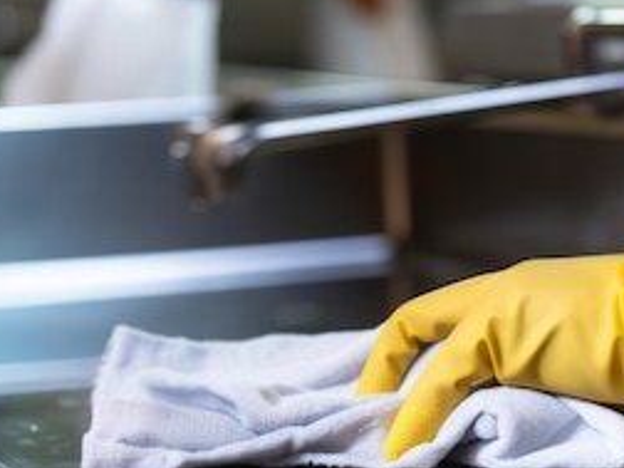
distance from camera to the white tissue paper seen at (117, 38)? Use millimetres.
Approx. 2674 mm.
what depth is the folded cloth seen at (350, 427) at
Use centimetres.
Approx. 152.1 cm.
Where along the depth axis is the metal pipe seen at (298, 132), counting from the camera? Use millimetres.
Approx. 1871 mm.
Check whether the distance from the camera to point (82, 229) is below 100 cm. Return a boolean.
False
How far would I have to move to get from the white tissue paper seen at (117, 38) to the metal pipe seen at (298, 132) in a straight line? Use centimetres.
Approx. 83.1 cm.
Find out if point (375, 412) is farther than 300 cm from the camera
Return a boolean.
False
